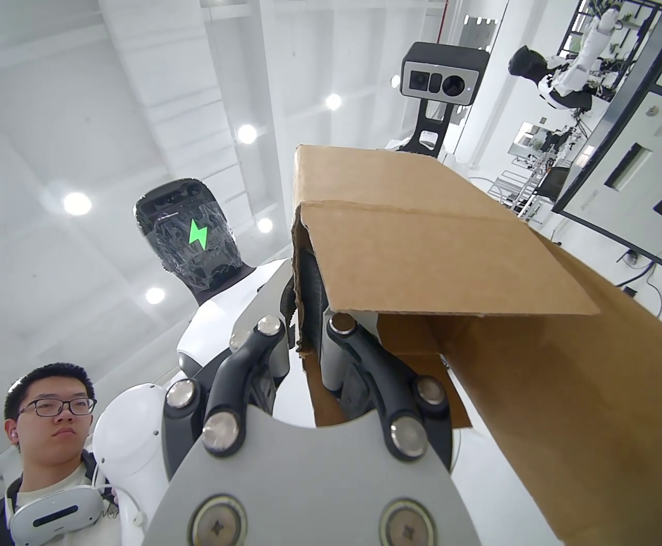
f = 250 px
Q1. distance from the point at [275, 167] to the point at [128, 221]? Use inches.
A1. roughly 83.0in

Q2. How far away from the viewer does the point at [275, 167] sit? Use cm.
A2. 387.7cm, roughly.

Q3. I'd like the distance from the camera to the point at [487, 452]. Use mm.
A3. Around 316mm.

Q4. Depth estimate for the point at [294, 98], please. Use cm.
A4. Close to 362.3cm.

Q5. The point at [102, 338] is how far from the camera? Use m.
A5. Roughly 3.018m from the viewpoint.

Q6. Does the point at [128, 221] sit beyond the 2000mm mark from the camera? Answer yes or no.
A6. yes

